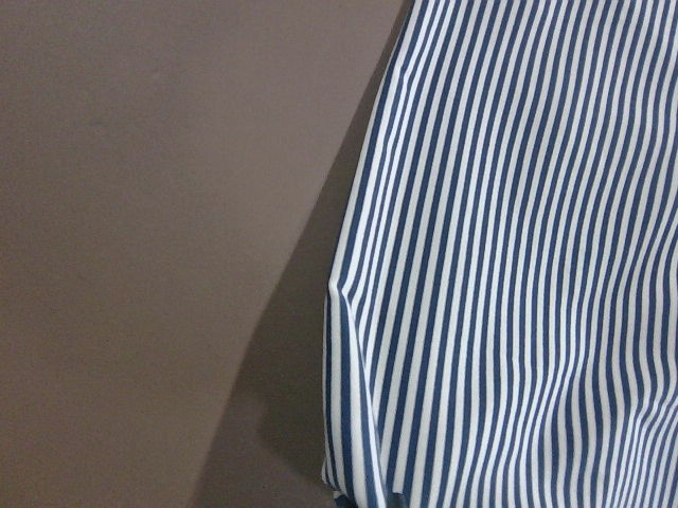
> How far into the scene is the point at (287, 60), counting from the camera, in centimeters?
22.4 cm
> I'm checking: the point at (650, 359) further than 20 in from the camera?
no
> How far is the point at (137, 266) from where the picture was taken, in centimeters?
20.5 cm
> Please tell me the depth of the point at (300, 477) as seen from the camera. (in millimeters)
205 mm
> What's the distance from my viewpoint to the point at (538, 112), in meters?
0.240 m
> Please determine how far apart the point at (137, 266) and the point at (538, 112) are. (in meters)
0.199 m
